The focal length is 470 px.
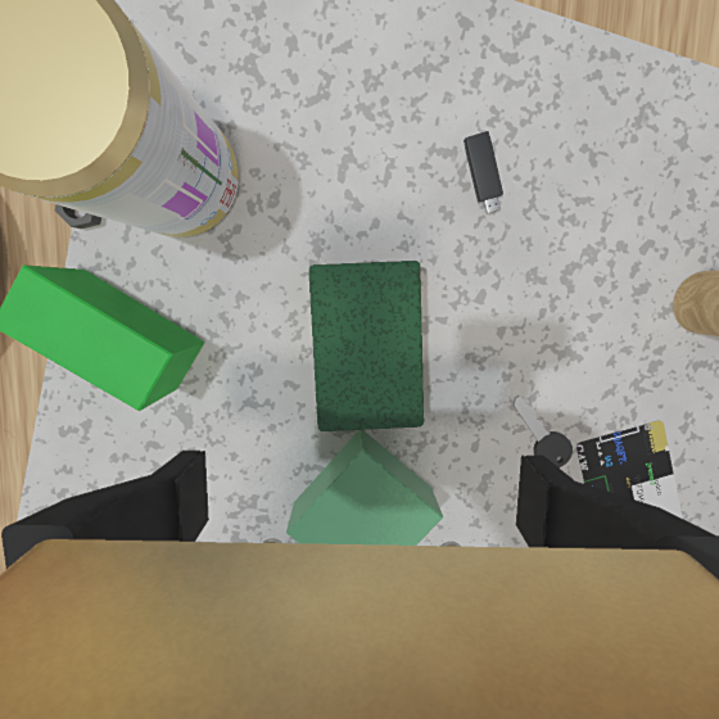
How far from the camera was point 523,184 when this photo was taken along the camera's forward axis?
0.26 m

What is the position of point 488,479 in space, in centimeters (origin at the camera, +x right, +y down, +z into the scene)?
(7.9, 7.3, 28.5)

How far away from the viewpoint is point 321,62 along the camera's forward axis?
0.815ft

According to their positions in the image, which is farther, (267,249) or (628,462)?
(628,462)

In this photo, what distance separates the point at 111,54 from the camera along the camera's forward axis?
0.13m

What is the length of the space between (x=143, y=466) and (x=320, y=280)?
15.6cm

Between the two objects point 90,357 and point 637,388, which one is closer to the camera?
point 90,357

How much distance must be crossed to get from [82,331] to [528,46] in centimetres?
26.9

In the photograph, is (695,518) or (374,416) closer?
(374,416)

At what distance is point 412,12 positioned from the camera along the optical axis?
246mm

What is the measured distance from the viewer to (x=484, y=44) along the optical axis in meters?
0.25

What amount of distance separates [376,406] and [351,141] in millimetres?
144

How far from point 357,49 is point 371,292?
0.13 m

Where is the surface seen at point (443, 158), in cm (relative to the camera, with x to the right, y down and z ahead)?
(4.6, -11.0, 25.7)

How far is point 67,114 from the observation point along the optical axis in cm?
13.7

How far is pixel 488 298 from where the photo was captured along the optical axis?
0.882 ft

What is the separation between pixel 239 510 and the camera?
0.28m
